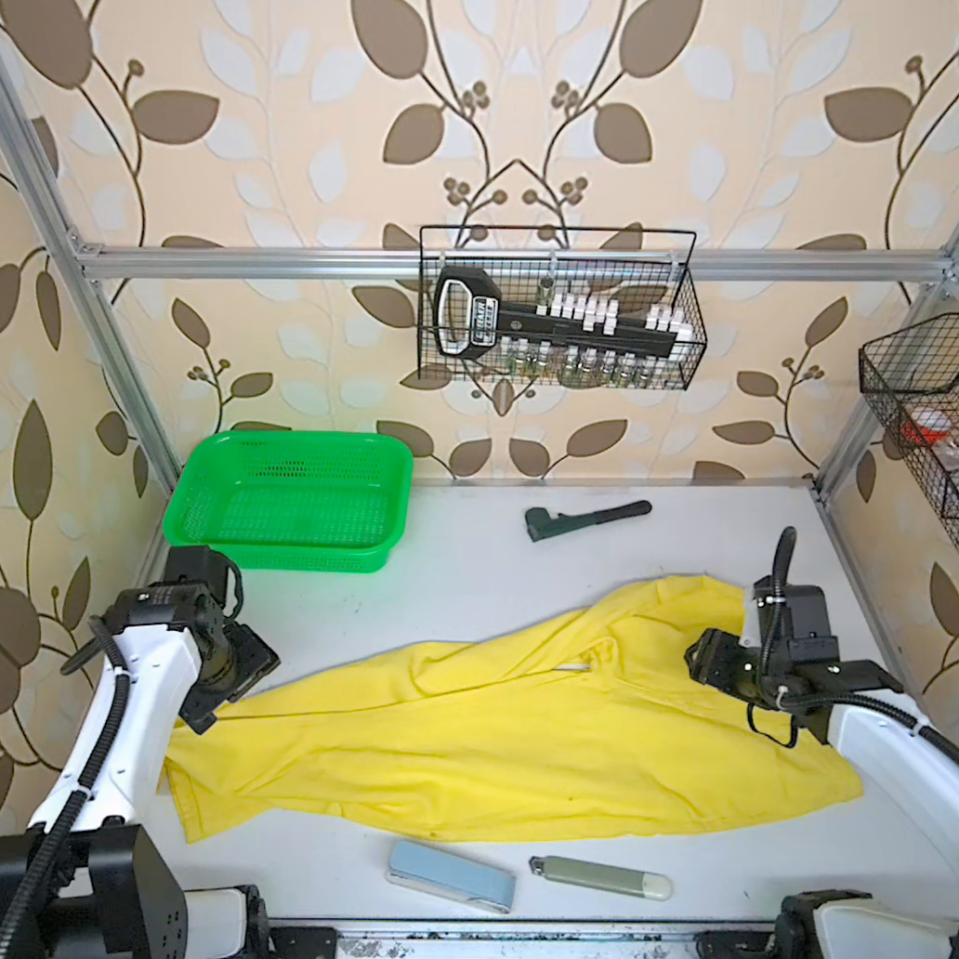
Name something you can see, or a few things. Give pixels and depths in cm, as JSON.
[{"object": "green plastic basket", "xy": [256, 501], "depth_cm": 120.5}, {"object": "dark green pipe wrench", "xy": [540, 524], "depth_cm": 115.6}, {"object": "blue grey sharpening block", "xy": [415, 862], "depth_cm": 78.7}, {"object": "pale green utility knife", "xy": [611, 879], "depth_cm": 81.1}]
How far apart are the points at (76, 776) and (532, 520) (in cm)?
83.8
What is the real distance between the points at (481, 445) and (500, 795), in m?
0.601
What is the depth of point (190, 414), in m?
1.156
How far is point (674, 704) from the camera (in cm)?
94.5
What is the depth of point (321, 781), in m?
0.884
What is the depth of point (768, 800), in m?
0.870
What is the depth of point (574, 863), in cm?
83.5
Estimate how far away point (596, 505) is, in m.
1.198
